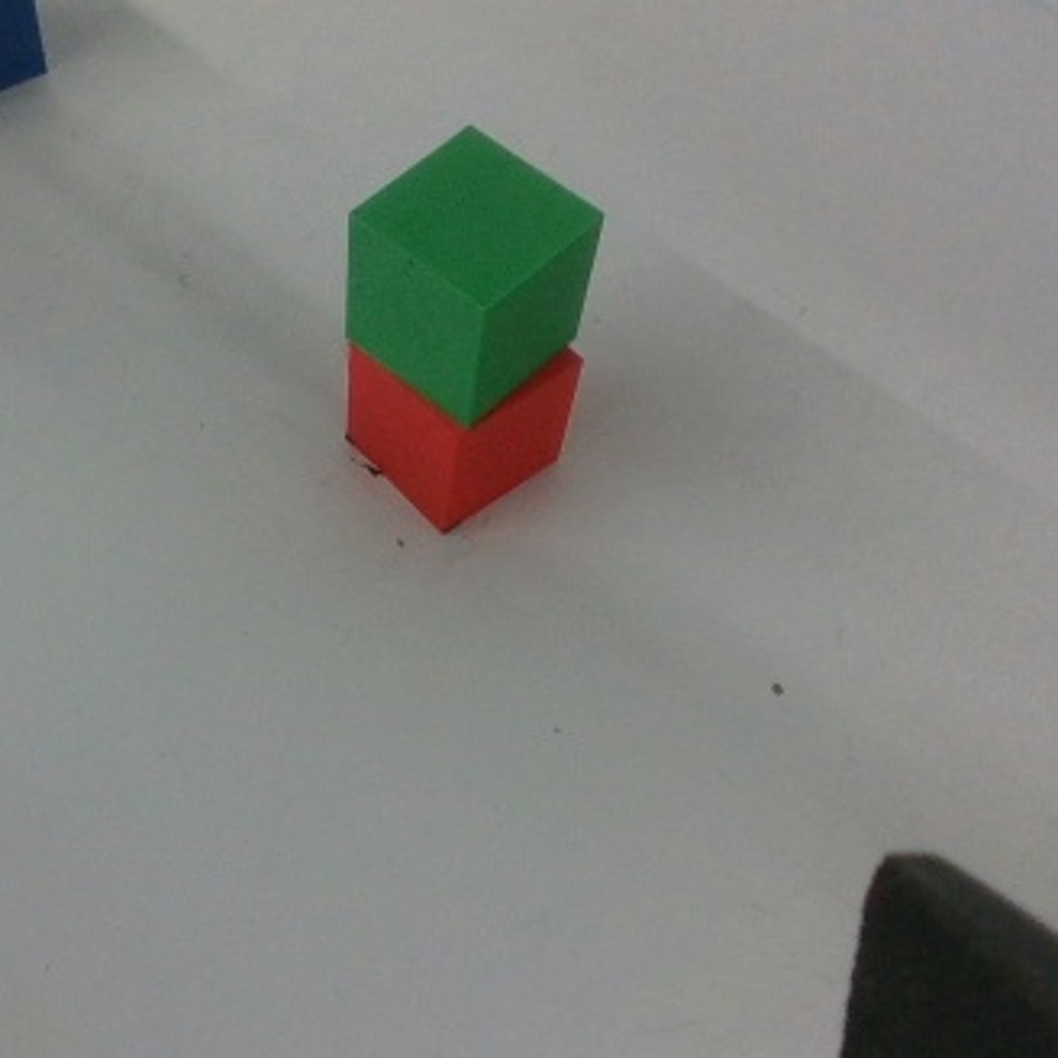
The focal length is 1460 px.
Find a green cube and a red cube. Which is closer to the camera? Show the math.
Green cube: pixel (472, 237), depth ~ 38.2 cm
Red cube: pixel (449, 466), depth ~ 43.5 cm
Comparison: 38.2 < 43.5
Closer to the camera: green cube
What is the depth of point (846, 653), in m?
0.444
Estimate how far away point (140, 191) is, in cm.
53.6
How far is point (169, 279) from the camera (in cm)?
51.5
